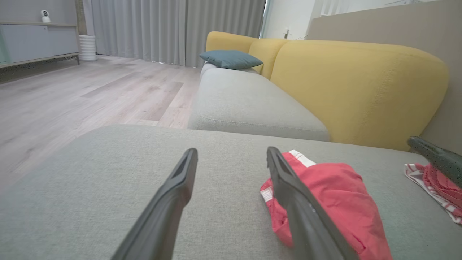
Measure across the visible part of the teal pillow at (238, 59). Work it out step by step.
Physical span ≈ 54.7 cm
Edge pixels: (204, 59), (259, 59)
Span in pixels = 259 - 204 = 55 px
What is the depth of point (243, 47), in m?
2.603
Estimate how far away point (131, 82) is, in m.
1.972
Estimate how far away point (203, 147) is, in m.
0.377
